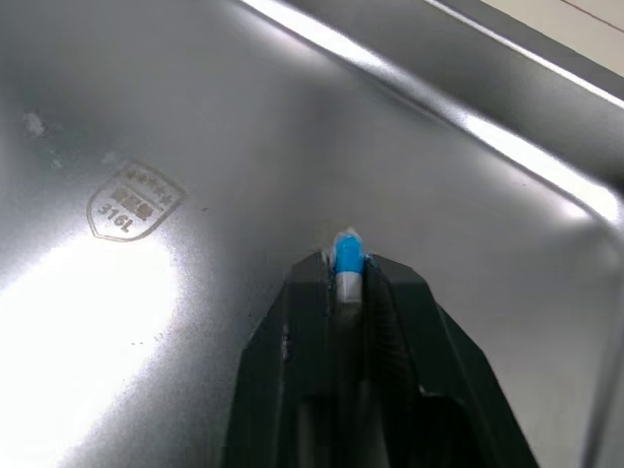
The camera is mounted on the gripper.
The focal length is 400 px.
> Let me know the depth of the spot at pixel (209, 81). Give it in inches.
5.2 in
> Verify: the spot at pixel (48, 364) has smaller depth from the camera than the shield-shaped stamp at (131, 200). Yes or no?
yes
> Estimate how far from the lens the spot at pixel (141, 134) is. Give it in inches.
4.7 in
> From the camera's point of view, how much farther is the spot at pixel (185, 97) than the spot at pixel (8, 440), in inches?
1.9 in
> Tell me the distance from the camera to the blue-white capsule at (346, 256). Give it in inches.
3.9 in
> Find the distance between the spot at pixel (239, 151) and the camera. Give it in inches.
4.8 in
